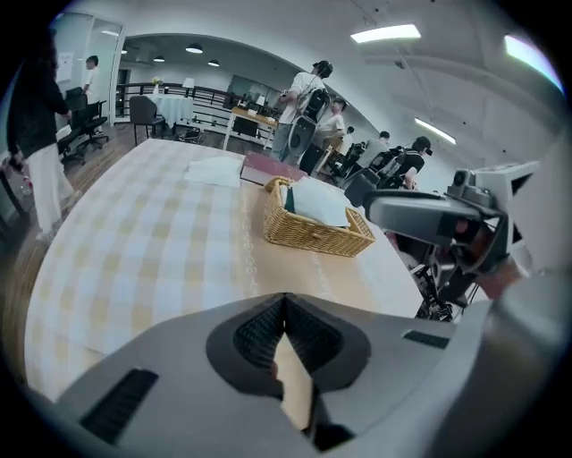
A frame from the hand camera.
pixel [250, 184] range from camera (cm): 40.3
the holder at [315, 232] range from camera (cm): 27.2
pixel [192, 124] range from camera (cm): 209.8
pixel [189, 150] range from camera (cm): 38.7
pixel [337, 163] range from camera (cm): 309.4
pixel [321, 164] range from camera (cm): 346.6
